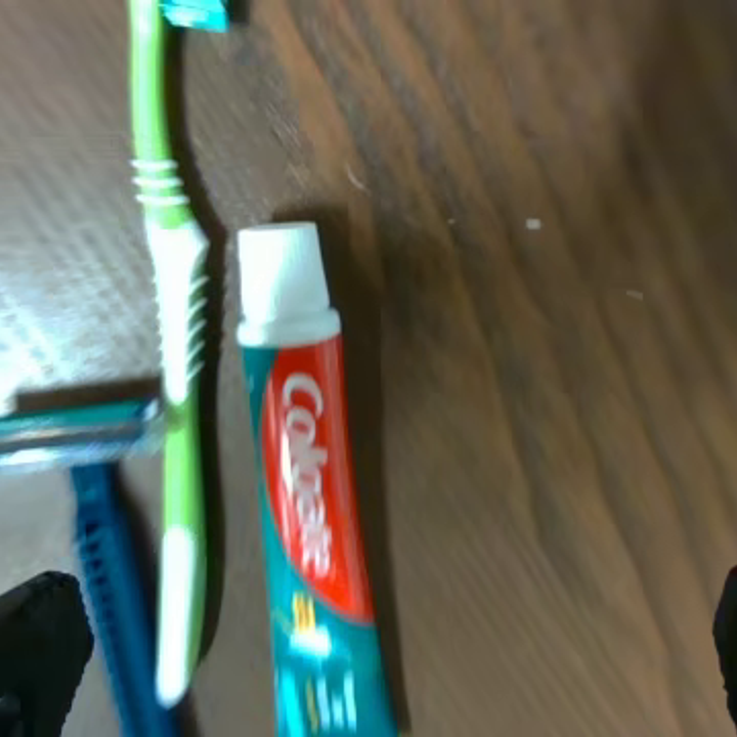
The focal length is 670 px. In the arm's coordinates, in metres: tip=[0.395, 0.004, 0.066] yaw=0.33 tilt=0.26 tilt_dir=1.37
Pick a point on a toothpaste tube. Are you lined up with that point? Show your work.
Toothpaste tube: pixel (332, 697)
Where the gripper would land: (351, 471)
Error right in the picture ≈ -0.003 m
Error up in the picture ≈ -0.062 m
Picture right, in the arm's axes = (cos(yaw), sin(yaw)) = (cos(0.33), sin(0.33)) = (0.946, 0.324)
Picture up, in the arm's axes = (-sin(yaw), cos(yaw)) = (-0.324, 0.946)
Move = error right × picture right + error up × picture up = -0.003 × (0.946, 0.324) + (-0.062) × (-0.324, 0.946) = (0.017, -0.060) m
Target = tip + move = (0.395, 0.004) + (0.017, -0.060) = (0.412, -0.056) m
Length of the move = √(0.017² + (-0.060)²) = 0.062 m
Lined up (within 0.02 m)? 0.062 ≥ 0.02, so no
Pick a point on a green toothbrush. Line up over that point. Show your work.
Green toothbrush: pixel (179, 244)
Where the gripper would land: (351, 471)
Error right in the picture ≈ -0.034 m
Error up in the picture ≈ 0.048 m
Picture right, in the arm's axes = (cos(yaw), sin(yaw)) = (cos(0.33), sin(0.33)) = (0.946, 0.324)
Picture up, in the arm's axes = (-sin(yaw), cos(yaw)) = (-0.324, 0.946)
Move = error right × picture right + error up × picture up = -0.034 × (0.946, 0.324) + 0.048 × (-0.324, 0.946) = (-0.048, 0.034) m
Target = tip + move = (0.395, 0.004) + (-0.048, 0.034) = (0.347, 0.038) m
Length of the move = √((-0.048)² + 0.034²) = 0.059 m
Lined up to begin with (within 0.02 m)? 0.059 ≥ 0.02, so no
